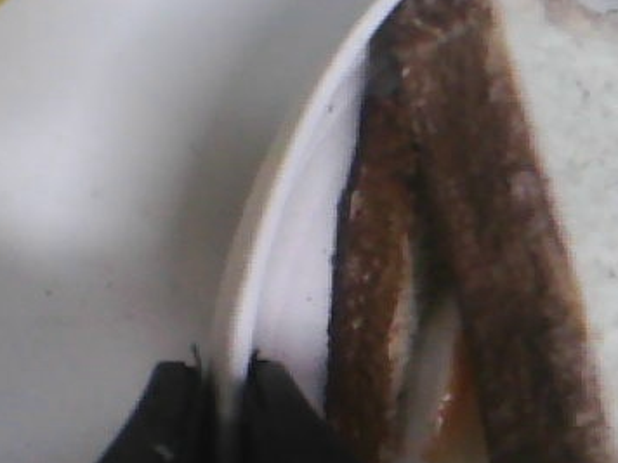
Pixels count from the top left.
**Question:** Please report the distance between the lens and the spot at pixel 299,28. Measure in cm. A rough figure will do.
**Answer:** 20 cm

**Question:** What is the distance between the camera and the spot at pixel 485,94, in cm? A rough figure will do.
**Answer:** 14 cm

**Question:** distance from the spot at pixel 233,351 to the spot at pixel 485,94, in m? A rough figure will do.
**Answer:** 0.06 m

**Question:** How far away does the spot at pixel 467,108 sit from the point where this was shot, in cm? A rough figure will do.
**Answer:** 14 cm

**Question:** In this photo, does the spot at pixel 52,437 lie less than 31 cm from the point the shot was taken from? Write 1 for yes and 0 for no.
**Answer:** 1

